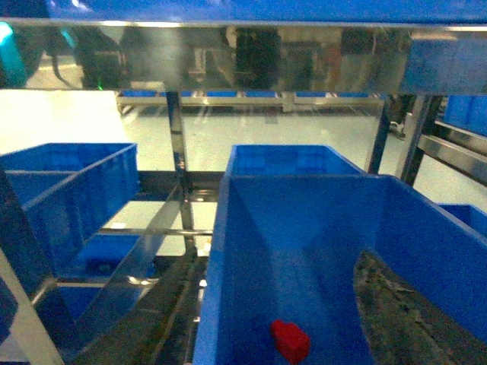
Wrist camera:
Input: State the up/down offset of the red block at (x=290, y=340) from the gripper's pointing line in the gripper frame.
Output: 30.6 centimeters down.
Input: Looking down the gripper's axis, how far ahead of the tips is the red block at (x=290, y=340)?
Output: 17.2 centimeters.
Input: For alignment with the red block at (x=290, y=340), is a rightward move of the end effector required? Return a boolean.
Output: True
